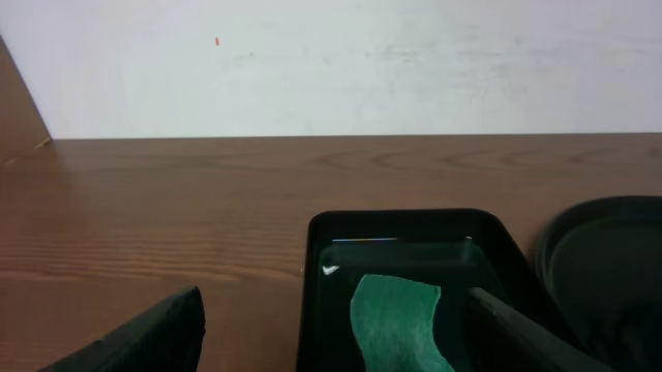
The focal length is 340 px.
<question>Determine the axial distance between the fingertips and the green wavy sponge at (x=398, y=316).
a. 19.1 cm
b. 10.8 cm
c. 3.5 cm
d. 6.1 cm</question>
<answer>b.</answer>
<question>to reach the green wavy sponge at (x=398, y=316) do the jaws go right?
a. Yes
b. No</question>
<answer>a.</answer>
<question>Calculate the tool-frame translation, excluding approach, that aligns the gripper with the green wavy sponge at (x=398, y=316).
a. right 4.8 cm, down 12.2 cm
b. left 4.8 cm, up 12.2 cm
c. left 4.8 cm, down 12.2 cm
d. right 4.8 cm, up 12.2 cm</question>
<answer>a.</answer>
